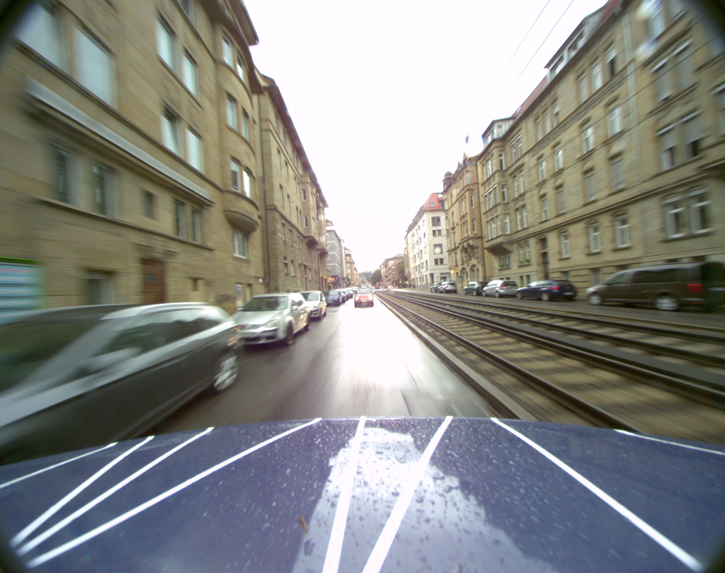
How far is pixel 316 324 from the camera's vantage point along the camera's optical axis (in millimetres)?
12173

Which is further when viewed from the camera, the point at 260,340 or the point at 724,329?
the point at 724,329

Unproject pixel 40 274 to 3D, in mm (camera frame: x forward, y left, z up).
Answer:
(5238, 6643, 314)

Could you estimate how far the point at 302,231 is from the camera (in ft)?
93.3

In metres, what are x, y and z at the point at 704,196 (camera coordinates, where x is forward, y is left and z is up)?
(12.15, -16.26, 4.42)

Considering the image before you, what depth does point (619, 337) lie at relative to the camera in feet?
22.1

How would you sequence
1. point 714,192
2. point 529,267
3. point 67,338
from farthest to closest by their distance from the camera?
point 529,267, point 714,192, point 67,338

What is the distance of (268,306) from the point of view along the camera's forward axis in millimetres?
8762

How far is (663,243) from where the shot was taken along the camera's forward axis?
44.7 ft

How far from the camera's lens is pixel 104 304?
22.1 feet

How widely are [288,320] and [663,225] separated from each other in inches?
783

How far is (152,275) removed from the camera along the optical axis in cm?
839

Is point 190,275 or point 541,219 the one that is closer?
point 190,275

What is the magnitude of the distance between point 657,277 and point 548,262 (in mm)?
14227

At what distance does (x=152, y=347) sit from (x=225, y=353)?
1.26 metres

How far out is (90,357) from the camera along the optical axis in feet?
7.29

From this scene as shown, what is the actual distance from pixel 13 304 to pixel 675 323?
53.8 ft

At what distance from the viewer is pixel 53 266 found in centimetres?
547

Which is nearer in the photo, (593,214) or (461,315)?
(461,315)

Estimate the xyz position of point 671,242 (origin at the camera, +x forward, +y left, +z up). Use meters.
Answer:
(13.27, -16.03, 2.44)

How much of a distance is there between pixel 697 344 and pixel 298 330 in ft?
31.1

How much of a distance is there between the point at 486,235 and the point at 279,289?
2892cm

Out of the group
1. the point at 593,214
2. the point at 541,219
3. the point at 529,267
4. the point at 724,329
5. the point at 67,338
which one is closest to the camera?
the point at 67,338
